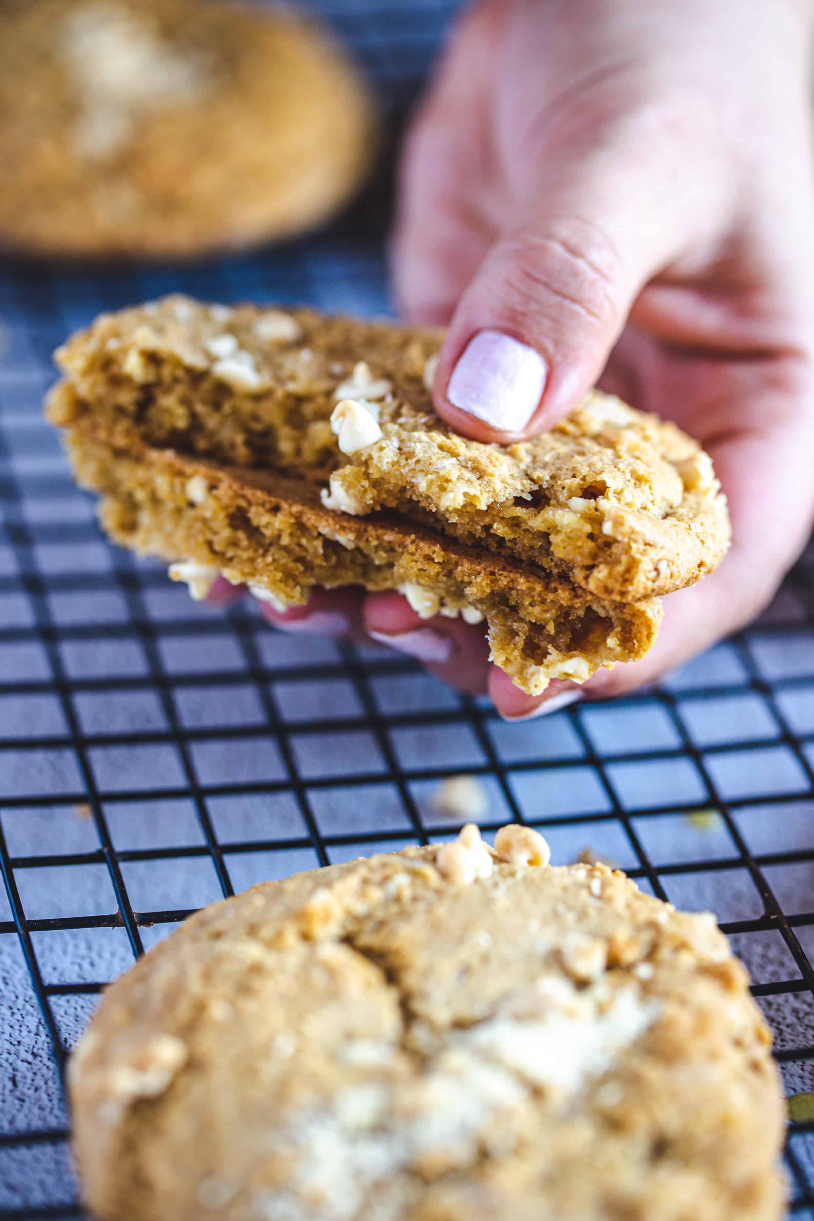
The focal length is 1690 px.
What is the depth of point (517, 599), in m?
0.214
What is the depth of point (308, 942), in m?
0.187
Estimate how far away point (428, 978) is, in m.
0.182
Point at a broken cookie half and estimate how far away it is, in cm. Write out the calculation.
Position in the image: (381, 482)
Edges: (54, 390), (708, 570)
Span in the image = sqrt((708 - 54)**2 + (570 - 390)**2) = 678 px
Physical span ~ 9.0 cm
Depth = focal length * physical span / span in the image = 1690 * 9.0 / 678 = 22.4 cm
